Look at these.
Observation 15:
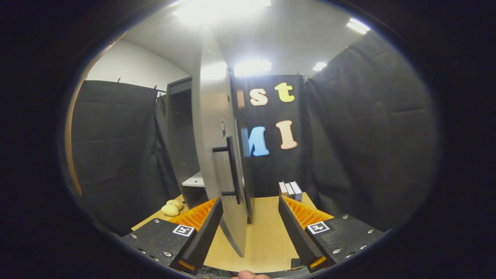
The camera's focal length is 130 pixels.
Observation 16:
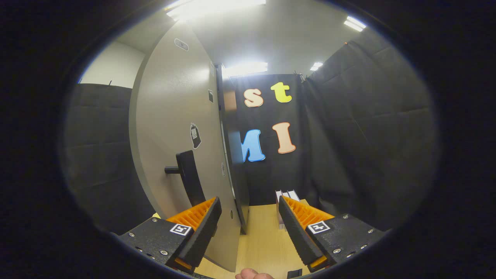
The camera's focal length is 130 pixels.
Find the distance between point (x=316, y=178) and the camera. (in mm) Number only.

869

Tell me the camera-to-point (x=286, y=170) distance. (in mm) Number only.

937

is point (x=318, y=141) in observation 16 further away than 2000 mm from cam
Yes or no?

no

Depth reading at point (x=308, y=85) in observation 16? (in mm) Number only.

906

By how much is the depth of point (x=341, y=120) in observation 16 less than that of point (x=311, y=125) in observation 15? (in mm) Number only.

353

